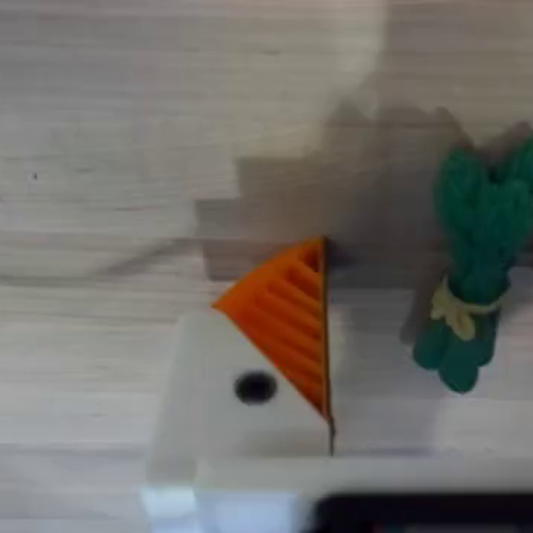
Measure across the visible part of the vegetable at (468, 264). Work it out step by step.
Real size ≈ 8.2 cm
Endpoints: (436, 370), (502, 155)
Size in pixels = sqrt((502 - 436)^2 + (370 - 155)^2) = 225 px
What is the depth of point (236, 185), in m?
0.17
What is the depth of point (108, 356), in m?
0.22
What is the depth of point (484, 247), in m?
0.17
